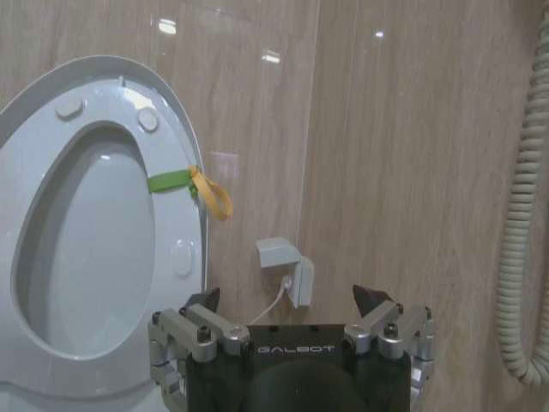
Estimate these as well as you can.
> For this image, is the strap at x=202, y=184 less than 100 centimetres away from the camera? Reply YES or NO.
YES
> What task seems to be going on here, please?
Probably moving the toilet seat by its strap
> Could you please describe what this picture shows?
A robot gripper is in front of a toilet with its white seat raised and a green and yellow strap tied to it, beside wood-look walls with a white box-like fixture and a coiled cord.
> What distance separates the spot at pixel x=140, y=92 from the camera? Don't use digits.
fifty-three centimetres
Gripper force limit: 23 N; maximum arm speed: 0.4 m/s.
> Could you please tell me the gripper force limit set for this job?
23 N
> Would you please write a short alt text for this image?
A robot gripper facing a raised toilet seat in a bathroom.
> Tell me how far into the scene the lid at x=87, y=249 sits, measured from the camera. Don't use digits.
fifty centimetres
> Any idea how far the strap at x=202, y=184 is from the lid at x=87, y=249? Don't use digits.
twenty-four centimetres
